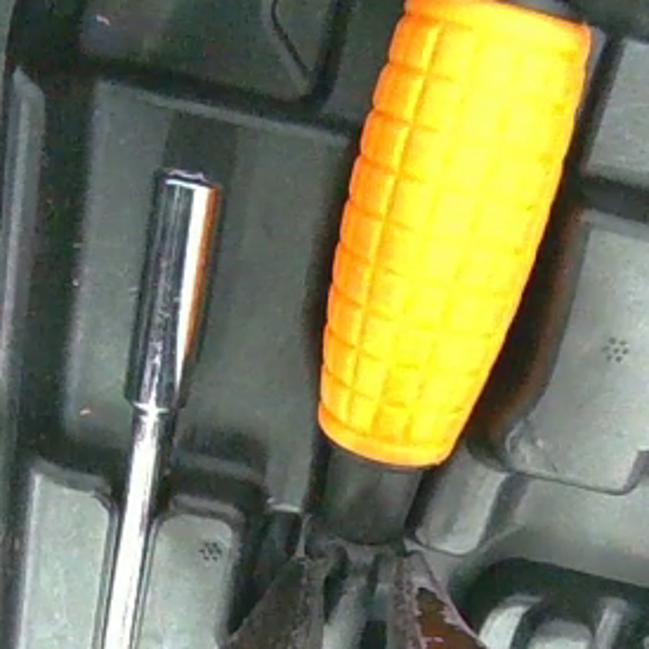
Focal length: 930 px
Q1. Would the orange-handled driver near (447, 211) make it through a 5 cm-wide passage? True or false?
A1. True

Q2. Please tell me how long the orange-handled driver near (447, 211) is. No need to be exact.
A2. About 7 cm

